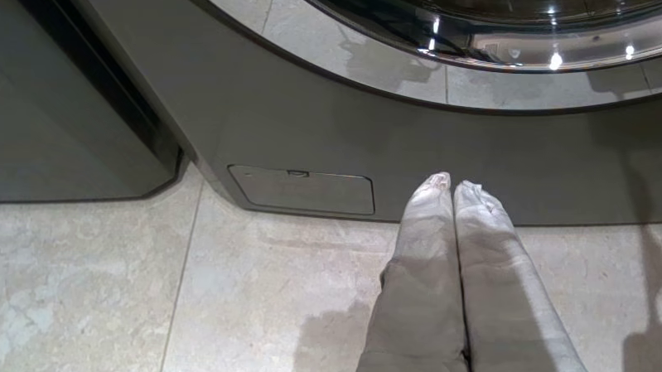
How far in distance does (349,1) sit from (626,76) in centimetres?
21.5

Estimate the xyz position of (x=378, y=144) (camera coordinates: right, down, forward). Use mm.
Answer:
(48, -41, 544)

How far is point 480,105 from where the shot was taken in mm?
455

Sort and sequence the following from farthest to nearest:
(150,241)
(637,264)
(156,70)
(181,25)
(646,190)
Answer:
1. (150,241)
2. (637,264)
3. (646,190)
4. (156,70)
5. (181,25)

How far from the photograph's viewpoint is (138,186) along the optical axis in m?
0.773

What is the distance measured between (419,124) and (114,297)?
493mm

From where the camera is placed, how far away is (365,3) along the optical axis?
14.87 inches

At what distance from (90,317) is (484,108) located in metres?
0.583

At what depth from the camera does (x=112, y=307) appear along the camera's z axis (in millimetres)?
755

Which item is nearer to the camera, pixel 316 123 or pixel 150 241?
pixel 316 123

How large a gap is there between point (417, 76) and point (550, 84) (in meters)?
0.103

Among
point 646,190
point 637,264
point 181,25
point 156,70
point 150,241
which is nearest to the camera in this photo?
point 181,25

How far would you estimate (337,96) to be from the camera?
1.575 ft

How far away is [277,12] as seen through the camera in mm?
385

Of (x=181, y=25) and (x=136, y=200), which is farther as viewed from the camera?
(x=136, y=200)

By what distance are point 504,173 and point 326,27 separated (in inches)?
11.09

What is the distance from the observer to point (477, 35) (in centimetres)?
39.2

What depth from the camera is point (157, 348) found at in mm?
724

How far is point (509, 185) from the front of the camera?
1.976ft

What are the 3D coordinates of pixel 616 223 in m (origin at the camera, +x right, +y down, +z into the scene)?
(0.387, 0.049, 0.700)

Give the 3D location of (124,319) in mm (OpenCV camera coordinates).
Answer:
(-267, 176, 746)

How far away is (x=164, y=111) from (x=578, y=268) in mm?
538

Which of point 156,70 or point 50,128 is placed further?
point 50,128
